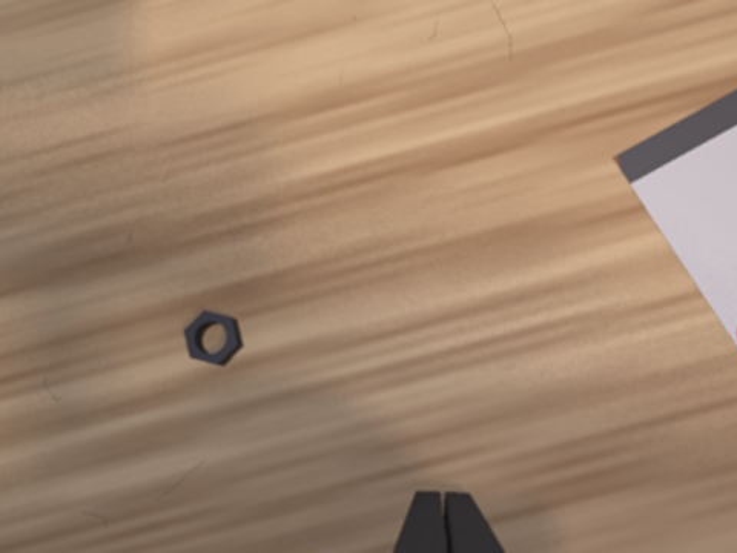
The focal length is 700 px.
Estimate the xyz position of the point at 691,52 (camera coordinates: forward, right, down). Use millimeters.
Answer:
(143, 67, -46)

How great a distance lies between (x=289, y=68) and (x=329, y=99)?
0.038 feet

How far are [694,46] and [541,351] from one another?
7.1 centimetres

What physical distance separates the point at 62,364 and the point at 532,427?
9.4 cm

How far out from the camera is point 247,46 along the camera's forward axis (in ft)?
0.499

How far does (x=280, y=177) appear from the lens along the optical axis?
14.6 centimetres

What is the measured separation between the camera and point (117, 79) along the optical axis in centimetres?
15.3

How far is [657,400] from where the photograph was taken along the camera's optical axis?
0.130 meters

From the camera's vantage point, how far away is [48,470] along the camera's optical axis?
13.9 cm

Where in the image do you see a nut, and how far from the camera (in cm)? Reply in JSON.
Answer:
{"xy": [198, 332], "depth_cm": 13.8}

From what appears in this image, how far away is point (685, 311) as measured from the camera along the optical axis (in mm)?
133

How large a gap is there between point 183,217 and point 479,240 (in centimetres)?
6.1

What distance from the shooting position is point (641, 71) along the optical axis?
5.63 inches

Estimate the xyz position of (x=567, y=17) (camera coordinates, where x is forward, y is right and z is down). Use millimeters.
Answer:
(147, 42, -55)

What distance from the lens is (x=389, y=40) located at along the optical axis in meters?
0.149
